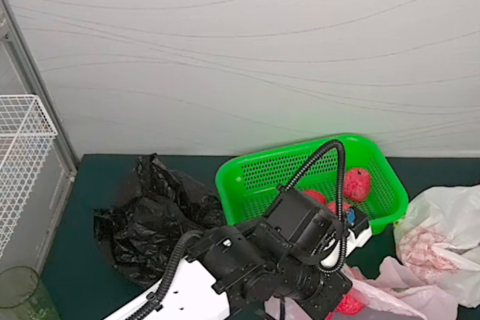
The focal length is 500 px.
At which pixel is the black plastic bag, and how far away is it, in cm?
(143, 229), 97.7 cm
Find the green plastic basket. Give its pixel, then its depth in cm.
(252, 182), 115.8 cm
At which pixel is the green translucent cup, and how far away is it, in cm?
(18, 288), 85.5 cm
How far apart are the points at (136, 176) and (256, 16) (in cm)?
39.2
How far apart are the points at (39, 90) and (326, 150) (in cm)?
79.5
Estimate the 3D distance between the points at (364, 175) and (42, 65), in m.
0.73
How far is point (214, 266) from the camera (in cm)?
50.2
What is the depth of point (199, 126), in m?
1.17
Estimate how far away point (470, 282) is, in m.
0.95
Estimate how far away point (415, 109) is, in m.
1.20
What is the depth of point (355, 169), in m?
1.14
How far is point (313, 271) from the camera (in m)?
0.63
